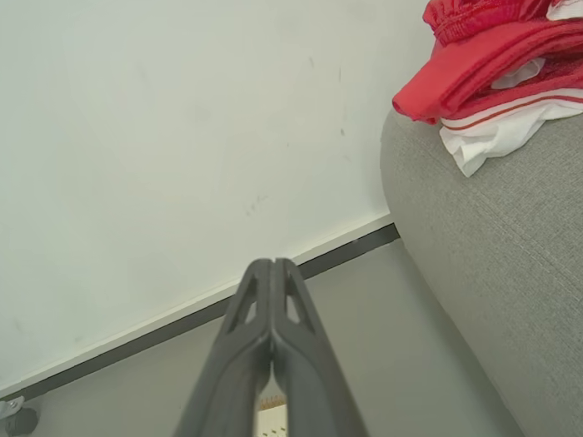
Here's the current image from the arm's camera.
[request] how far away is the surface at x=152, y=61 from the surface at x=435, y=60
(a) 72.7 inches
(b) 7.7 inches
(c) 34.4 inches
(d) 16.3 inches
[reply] d
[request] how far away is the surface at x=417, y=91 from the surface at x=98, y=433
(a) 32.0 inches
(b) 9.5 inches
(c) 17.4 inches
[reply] a
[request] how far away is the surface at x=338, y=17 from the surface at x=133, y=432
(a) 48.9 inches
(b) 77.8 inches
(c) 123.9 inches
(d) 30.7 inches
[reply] d
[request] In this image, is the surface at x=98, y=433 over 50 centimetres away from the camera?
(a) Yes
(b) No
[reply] a
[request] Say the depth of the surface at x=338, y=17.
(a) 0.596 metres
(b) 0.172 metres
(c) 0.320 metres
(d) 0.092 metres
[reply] a
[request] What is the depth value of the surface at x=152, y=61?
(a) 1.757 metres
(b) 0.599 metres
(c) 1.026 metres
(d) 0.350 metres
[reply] b
